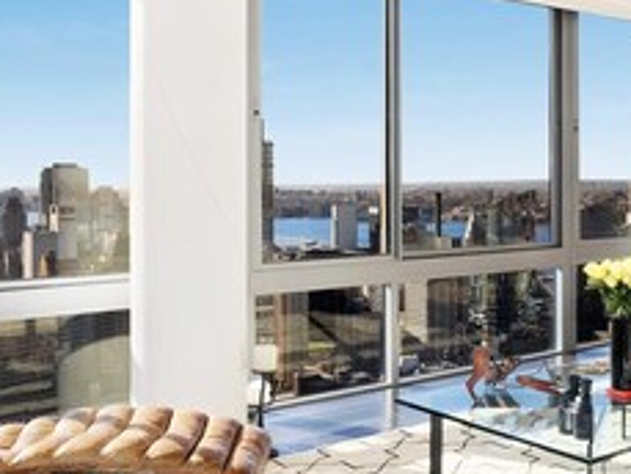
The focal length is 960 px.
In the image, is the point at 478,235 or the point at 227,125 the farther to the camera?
the point at 478,235

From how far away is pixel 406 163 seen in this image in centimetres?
599

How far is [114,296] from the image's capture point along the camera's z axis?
5.11 meters

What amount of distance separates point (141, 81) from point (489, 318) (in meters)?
2.96

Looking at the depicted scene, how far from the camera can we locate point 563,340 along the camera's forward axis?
22.2ft

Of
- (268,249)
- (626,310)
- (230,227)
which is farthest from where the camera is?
(268,249)

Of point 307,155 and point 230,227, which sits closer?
point 230,227

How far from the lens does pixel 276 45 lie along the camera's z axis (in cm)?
565

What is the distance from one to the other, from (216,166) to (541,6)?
3201 millimetres

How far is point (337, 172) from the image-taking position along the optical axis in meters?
5.80

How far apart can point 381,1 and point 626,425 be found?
133 inches

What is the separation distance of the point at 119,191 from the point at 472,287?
2307 mm

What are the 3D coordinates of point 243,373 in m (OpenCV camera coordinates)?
(-0.31, 0.64, 4.64)

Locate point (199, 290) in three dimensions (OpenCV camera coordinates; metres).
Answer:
(-0.49, 0.25, 4.52)

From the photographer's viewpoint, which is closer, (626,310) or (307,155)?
(626,310)

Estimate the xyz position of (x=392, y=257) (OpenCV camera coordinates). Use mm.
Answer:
(484, 128, 5913)

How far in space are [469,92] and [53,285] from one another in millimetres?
2879

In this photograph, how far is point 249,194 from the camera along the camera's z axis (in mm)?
5427

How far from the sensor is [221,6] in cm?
457

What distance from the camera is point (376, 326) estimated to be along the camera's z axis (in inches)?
234

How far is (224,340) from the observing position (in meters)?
4.56

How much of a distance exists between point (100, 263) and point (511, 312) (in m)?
2.77

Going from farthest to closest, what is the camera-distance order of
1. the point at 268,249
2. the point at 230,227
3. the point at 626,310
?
the point at 268,249 > the point at 230,227 > the point at 626,310
